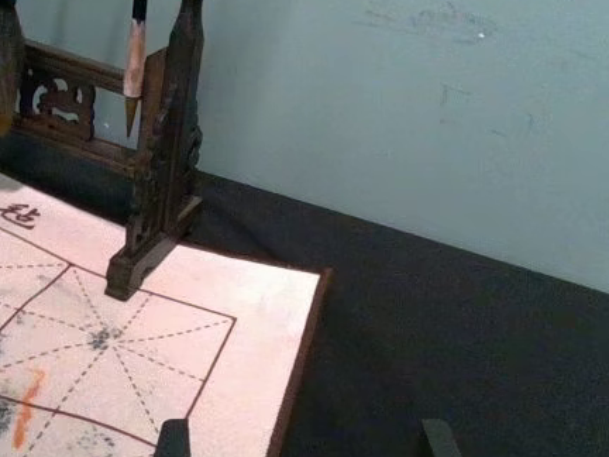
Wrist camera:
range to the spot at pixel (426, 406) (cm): 28.0
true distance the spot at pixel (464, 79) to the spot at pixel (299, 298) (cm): 18.9
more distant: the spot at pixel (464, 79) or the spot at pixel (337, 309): spot at pixel (464, 79)
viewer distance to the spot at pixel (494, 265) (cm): 42.1
